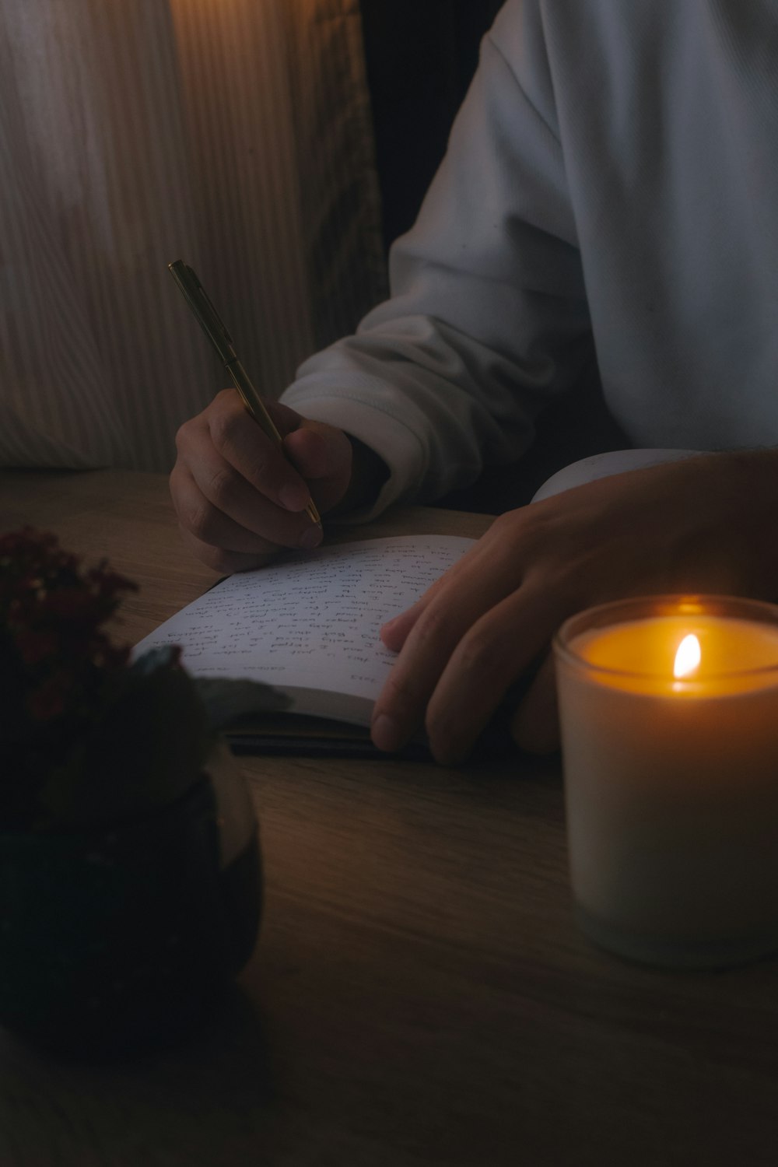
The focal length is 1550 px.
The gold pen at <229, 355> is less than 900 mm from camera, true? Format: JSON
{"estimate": true}

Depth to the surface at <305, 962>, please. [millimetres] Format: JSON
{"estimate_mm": 449}

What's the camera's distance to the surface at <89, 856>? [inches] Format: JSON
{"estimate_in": 15.6}

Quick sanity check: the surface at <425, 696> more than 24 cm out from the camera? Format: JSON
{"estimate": true}

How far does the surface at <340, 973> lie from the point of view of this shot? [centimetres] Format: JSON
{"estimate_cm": 44.5}

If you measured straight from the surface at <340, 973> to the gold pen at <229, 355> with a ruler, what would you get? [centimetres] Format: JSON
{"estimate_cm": 31.4}

